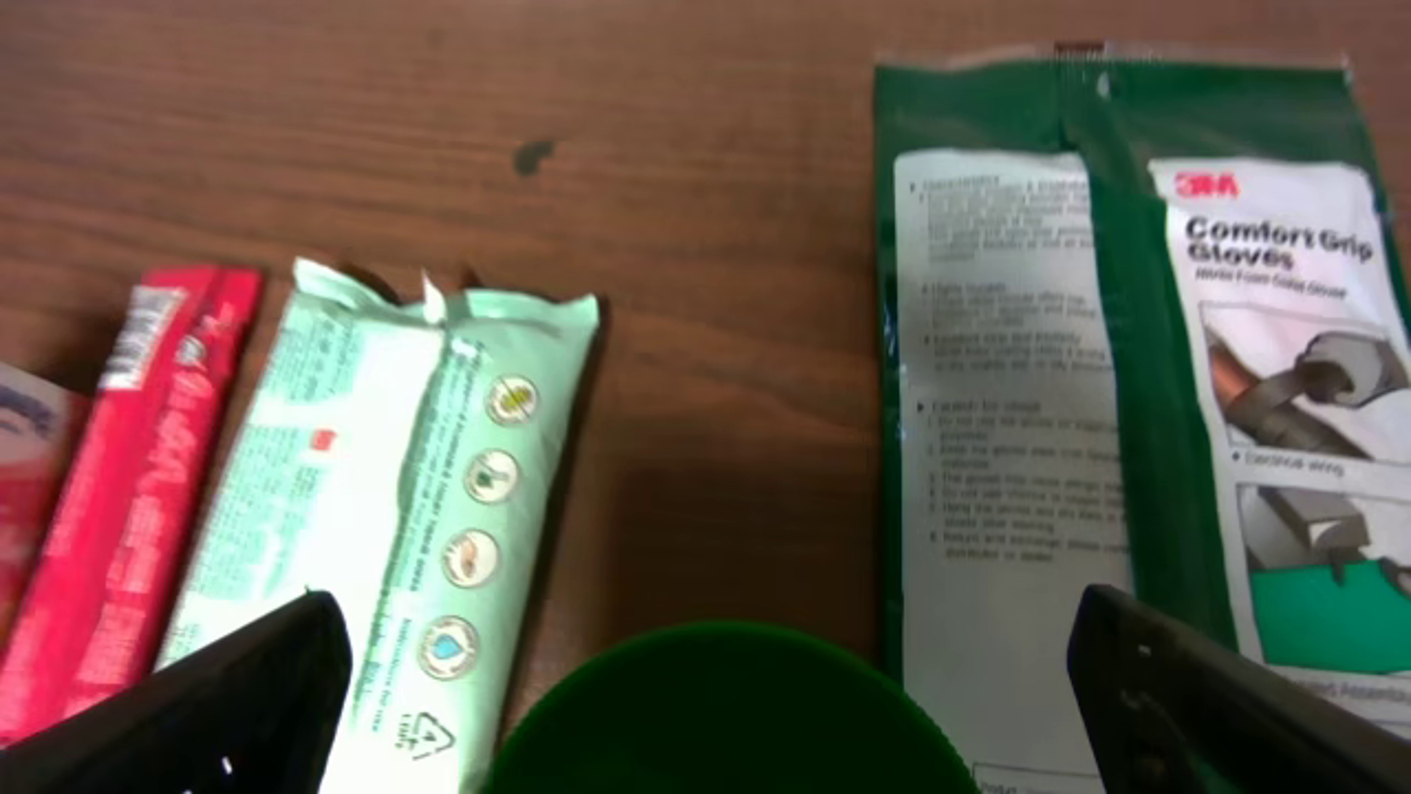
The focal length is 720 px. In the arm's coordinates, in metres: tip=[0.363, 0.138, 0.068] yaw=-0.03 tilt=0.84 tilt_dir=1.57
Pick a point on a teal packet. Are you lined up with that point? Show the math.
Teal packet: at (393, 459)
Spot straight below the gripper: (700, 660)
Error right in the picture ≈ -0.072 m
Error up in the picture ≈ 0.045 m
Picture right, in the arm's axes = (cos(yaw), sin(yaw)) = (cos(-0.03), sin(-0.03)) = (1.000, -0.030)
Picture up, in the arm's axes = (-sin(yaw), cos(yaw)) = (0.030, 1.000)
Move = error right * picture right + error up * picture up = -0.072 * (1.000, -0.030) + 0.045 * (0.030, 1.000) = (-0.071, 0.047) m
New position = tip + move = (0.363, 0.138) + (-0.071, 0.047) = (0.292, 0.185) m
Distance to move = sqrt((-0.071)^2 + 0.047^2) = 0.085 m
Lined up (within 0.02 m)? 0.085 >= 0.02, so no
